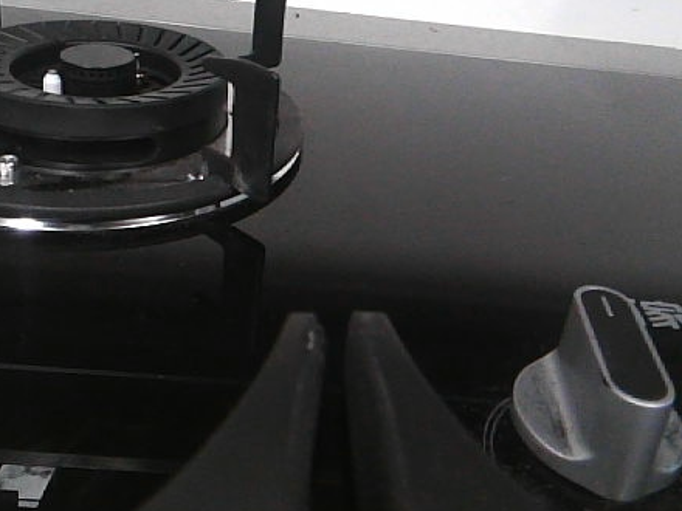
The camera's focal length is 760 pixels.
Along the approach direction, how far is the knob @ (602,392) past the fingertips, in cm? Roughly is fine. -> Around 5cm forward.
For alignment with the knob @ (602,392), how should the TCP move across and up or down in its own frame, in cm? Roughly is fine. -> Move 6cm right and 4cm down.
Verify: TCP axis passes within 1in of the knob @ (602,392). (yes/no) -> no
